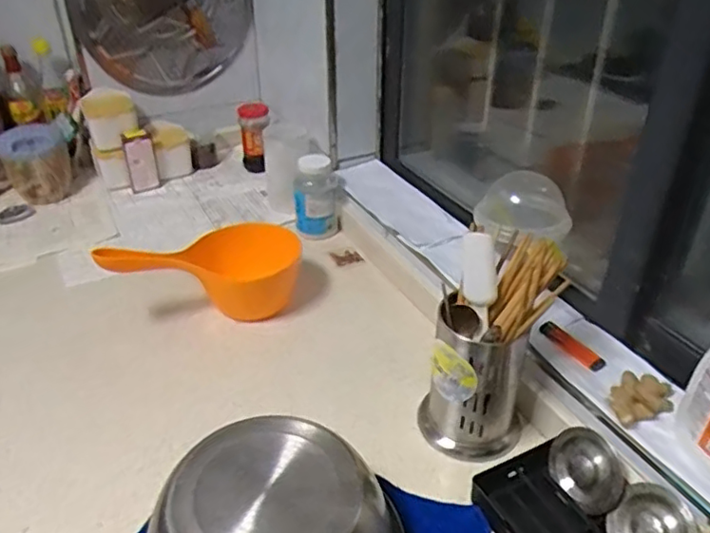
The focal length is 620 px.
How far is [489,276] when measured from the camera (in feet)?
2.212

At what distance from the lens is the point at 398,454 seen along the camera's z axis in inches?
28.40

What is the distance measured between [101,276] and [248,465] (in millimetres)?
546

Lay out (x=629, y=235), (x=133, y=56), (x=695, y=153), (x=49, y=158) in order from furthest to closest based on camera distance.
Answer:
(x=133, y=56) → (x=49, y=158) → (x=629, y=235) → (x=695, y=153)

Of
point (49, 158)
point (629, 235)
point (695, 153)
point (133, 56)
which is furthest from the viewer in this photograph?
point (133, 56)

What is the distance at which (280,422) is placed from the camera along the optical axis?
0.607m

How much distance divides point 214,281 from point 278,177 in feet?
1.264

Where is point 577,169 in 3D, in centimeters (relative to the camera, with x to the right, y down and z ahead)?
(33.9, -14.8, 95.0)

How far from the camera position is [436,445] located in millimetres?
760

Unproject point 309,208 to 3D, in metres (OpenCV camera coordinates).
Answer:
(-0.080, -0.101, 1.087)

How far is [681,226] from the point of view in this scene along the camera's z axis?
68.7 cm

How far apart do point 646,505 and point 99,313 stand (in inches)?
31.21

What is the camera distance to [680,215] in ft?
2.213

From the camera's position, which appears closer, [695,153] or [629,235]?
[695,153]

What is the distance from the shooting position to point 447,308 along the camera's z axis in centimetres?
70.0

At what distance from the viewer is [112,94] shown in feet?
4.109

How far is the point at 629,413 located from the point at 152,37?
1178mm

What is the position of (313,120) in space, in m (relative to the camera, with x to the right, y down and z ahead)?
(-0.079, -0.278, 1.181)

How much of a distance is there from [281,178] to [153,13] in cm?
45.9

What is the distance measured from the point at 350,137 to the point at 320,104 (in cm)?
8.2

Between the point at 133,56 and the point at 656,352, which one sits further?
the point at 133,56

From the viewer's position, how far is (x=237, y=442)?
1.936 feet

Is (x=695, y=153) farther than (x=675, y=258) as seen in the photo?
No
